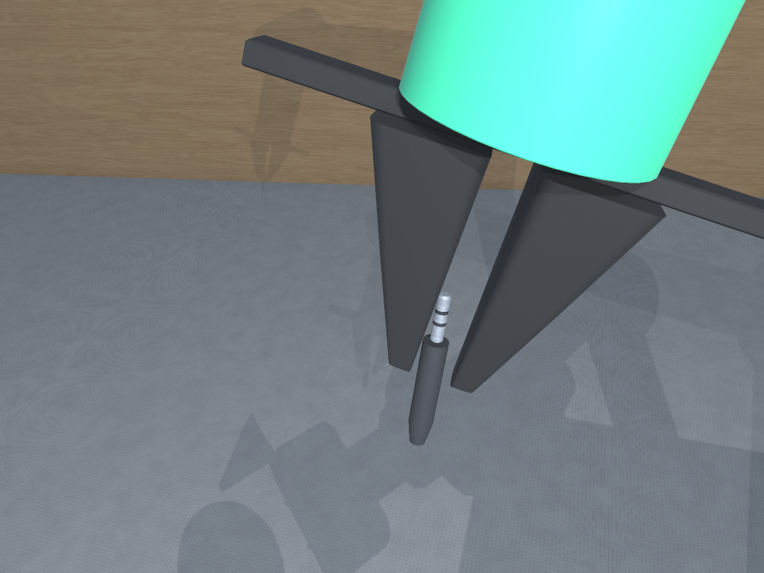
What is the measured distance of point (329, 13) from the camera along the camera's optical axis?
2.621m

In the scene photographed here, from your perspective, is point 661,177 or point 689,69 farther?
point 661,177

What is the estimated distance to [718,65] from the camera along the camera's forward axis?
257.4 centimetres

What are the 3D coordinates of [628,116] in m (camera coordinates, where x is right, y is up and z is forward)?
(0.044, 0.031, 0.120)

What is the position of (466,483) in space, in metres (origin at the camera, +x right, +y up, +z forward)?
(0.209, -0.486, 1.658)

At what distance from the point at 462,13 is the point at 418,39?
1.5 cm

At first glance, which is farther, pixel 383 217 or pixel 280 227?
pixel 280 227

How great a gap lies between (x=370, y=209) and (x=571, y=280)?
2708 millimetres

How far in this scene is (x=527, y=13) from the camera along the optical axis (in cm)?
11.4

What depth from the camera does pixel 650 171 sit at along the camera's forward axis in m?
0.133

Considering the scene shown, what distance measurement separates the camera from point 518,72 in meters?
0.118

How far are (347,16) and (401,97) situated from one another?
105.34 inches

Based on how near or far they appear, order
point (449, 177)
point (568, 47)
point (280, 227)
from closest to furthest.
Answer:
point (568, 47)
point (449, 177)
point (280, 227)

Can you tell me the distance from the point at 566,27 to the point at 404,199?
0.051 m

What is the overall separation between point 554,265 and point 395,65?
2.707 metres

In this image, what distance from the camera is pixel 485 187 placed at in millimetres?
2971

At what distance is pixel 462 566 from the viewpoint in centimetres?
147.3

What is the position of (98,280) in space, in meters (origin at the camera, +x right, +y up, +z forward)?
(-1.027, 0.023, 2.432)

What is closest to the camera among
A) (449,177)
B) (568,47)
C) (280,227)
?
(568,47)

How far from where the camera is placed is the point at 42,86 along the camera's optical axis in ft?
9.596

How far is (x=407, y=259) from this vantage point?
0.516 ft

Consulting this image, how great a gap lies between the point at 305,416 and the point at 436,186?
1765 millimetres
